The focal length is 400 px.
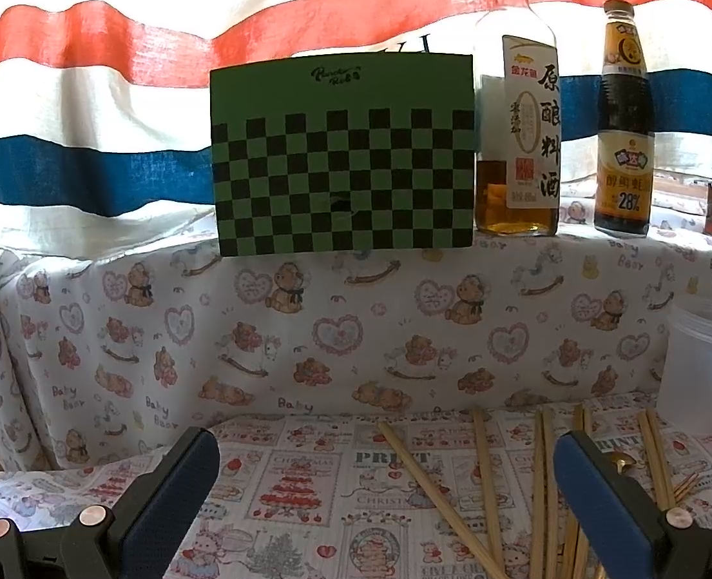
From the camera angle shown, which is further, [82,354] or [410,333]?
[82,354]

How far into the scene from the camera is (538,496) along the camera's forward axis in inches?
8.08

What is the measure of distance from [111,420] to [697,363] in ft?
1.772

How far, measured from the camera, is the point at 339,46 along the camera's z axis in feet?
1.081

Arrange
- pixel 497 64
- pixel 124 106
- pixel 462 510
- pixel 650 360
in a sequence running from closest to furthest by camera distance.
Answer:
1. pixel 462 510
2. pixel 497 64
3. pixel 124 106
4. pixel 650 360

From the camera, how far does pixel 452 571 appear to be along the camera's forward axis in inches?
6.47

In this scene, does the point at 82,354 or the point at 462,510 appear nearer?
the point at 462,510

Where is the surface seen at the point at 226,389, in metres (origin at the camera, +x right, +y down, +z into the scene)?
(-0.109, 0.082, 0.311)

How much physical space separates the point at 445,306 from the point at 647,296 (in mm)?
190

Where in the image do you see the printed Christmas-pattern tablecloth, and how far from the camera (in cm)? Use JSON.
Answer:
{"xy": [321, 563], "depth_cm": 17.6}

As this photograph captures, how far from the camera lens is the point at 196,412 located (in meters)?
0.314

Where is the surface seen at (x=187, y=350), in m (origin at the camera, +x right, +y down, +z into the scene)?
(-0.139, 0.048, 0.301)

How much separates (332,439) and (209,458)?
0.213 meters

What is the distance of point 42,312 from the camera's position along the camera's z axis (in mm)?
304

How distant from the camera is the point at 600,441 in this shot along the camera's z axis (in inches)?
9.88

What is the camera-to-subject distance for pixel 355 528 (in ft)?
0.662

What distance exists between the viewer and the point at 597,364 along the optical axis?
0.301 metres

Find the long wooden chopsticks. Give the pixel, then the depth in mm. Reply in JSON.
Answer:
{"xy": [540, 538], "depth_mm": 173}

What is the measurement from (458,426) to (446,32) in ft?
1.129
